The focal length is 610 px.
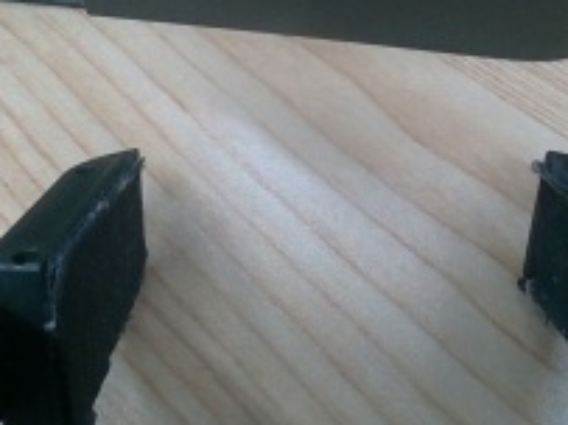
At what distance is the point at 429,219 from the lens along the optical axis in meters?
0.112

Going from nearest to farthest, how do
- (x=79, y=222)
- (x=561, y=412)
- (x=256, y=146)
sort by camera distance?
1. (x=79, y=222)
2. (x=561, y=412)
3. (x=256, y=146)

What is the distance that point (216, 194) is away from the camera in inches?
4.48

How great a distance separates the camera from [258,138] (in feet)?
0.390

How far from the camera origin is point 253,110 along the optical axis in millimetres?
121

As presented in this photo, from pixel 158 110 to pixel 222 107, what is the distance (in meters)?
0.013

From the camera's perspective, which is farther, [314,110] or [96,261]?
[314,110]

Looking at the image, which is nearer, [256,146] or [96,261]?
[96,261]

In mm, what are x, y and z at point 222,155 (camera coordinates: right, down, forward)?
(-12, -11, 117)

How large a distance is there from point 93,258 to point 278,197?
4.8 cm

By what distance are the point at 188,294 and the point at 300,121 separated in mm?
41

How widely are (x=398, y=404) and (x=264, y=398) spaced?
0.83 inches

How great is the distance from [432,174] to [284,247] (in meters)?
0.032

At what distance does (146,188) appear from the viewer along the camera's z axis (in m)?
0.114

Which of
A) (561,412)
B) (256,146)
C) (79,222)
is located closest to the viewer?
(79,222)

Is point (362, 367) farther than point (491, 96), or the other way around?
point (491, 96)

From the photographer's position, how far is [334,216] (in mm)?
112

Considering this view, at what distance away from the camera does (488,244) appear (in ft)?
0.359

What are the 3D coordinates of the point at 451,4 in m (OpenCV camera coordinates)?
(0.033, -0.040, 0.115)

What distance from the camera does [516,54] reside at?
126mm

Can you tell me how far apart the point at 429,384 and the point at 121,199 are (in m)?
0.057

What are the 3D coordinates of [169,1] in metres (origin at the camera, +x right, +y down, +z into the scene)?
(-0.024, -0.045, 0.125)

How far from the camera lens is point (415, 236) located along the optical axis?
0.110 metres
